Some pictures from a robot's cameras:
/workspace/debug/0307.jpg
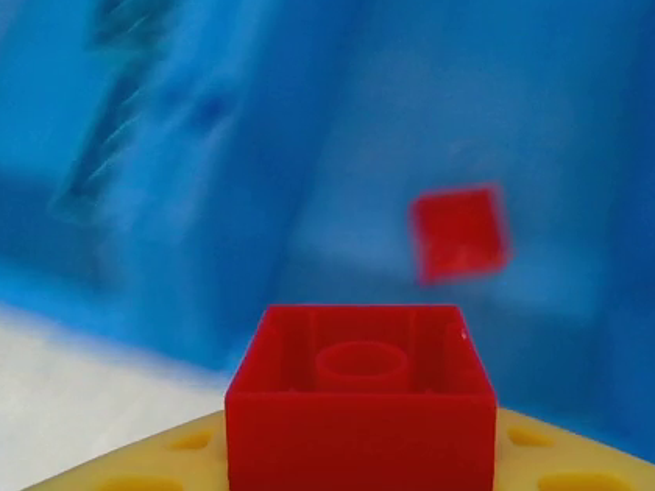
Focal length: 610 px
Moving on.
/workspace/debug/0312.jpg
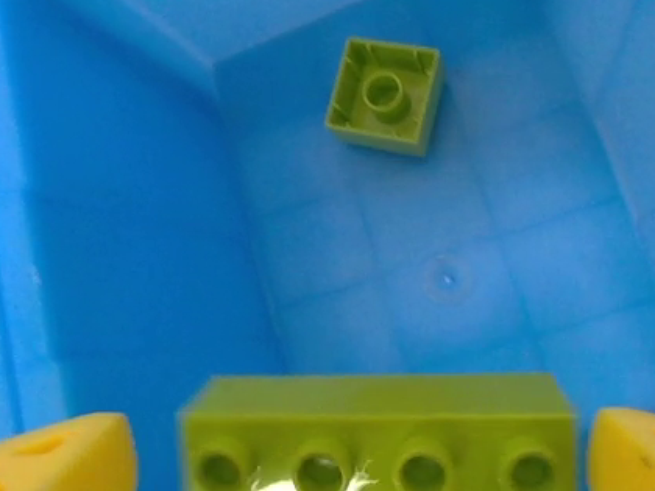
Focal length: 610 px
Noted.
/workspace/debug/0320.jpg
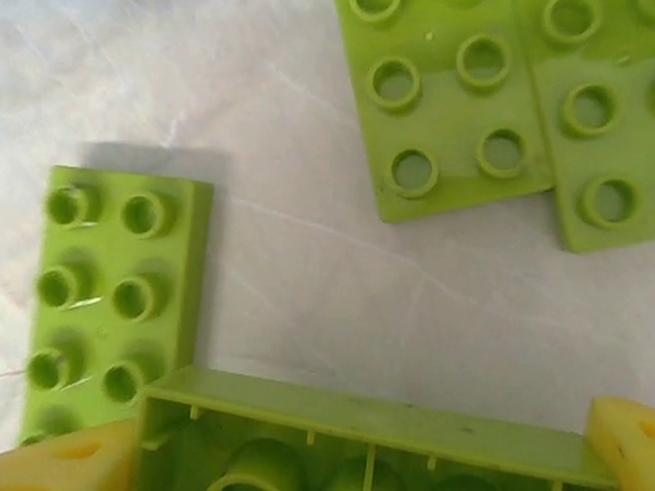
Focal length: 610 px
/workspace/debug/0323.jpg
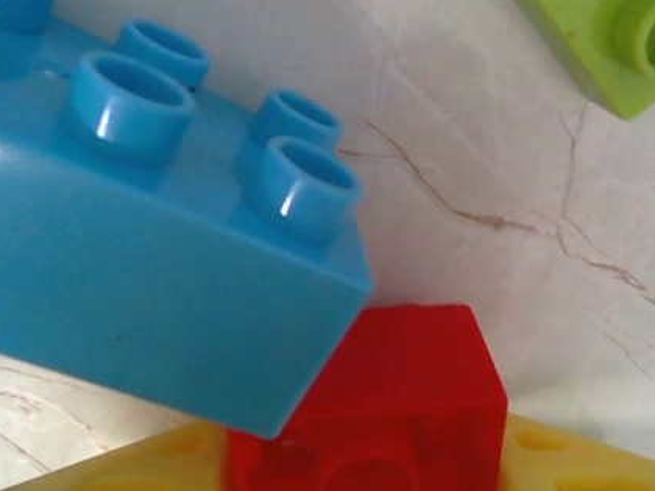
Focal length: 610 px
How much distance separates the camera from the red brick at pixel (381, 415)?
69 millimeters
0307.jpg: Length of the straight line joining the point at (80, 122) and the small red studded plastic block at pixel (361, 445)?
240 millimeters
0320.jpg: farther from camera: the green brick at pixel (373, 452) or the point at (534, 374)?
The point at (534, 374)
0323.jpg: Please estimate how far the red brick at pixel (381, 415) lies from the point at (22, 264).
40 millimeters
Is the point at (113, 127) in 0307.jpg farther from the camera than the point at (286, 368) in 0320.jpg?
Yes
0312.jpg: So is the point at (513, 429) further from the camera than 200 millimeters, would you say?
No
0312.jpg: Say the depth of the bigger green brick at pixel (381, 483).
87 millimeters
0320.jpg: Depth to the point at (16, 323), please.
138 millimeters
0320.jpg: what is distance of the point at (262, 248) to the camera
126 millimeters
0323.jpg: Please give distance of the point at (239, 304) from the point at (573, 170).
53 millimeters
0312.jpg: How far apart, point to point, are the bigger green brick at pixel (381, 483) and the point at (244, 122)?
172 millimeters
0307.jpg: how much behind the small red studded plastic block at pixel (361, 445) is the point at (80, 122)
200 millimeters
